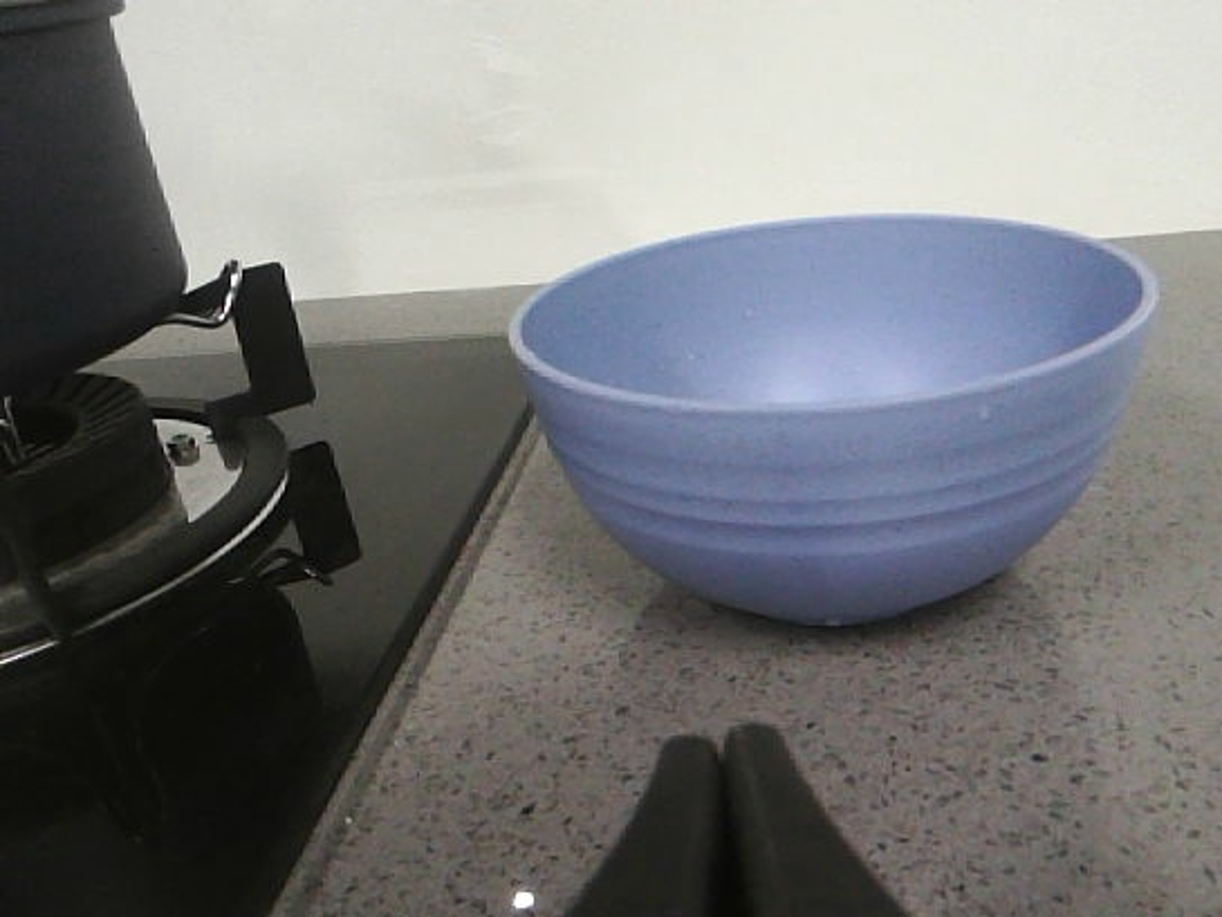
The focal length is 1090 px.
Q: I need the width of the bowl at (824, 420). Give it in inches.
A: Probably around 4.7 inches.
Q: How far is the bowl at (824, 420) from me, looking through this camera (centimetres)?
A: Depth: 19.7 centimetres.
